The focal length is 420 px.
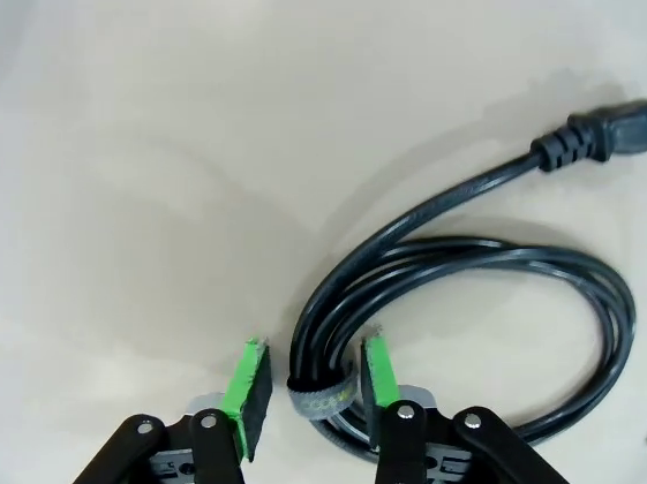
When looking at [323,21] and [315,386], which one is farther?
[315,386]

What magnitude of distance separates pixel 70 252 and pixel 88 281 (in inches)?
0.49

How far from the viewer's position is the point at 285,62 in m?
0.120

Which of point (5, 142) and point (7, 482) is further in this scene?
point (7, 482)

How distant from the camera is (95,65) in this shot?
4.44 inches

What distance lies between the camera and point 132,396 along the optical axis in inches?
6.04

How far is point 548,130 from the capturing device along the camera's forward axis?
13.4 cm

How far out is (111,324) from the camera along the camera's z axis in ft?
0.466

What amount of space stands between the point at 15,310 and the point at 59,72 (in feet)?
0.315

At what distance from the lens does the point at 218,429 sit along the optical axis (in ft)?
0.318

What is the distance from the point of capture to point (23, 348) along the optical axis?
14.2cm

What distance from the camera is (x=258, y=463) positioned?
17.1cm

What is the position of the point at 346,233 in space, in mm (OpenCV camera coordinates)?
(8, -3, 139)

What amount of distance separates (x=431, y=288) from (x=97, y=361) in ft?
0.442

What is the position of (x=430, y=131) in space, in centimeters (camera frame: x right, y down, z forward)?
(3.5, -3.6, 13.1)

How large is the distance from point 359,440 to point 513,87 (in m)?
0.146

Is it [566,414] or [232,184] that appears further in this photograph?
[566,414]

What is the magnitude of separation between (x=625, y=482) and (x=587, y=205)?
0.846 feet

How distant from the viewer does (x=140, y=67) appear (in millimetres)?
115

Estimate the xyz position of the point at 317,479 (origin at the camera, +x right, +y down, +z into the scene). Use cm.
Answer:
(-0.2, 11.4, 17.8)

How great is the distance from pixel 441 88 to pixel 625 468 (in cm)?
30.2
